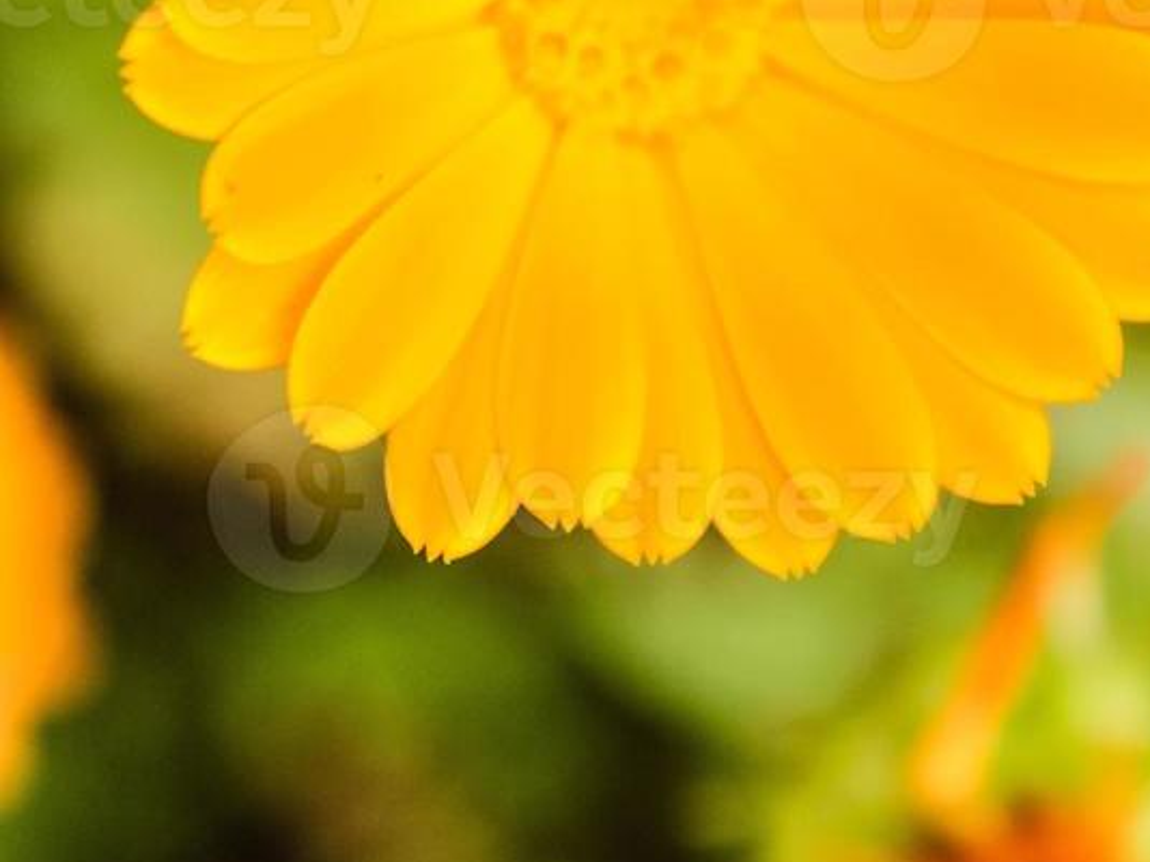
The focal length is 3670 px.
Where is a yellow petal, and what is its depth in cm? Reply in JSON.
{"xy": [1045, 98], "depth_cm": 14.1}
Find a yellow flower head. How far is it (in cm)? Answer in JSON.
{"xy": [690, 5], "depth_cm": 15.0}
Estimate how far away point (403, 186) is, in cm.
14.4
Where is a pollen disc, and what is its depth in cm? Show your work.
Pixel: (634, 33)
Edge pixels: (498, 22), (763, 42)
Size in pixels = √((763 − 498)² + (42 − 22)²) = 266 px
Real size ≈ 1.1 cm
Depth = focal length × real size ÷ size in pixels = 3670 × 1.1 ÷ 266 = 15.2 cm
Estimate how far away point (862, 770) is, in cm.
16.6
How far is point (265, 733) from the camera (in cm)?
18.8
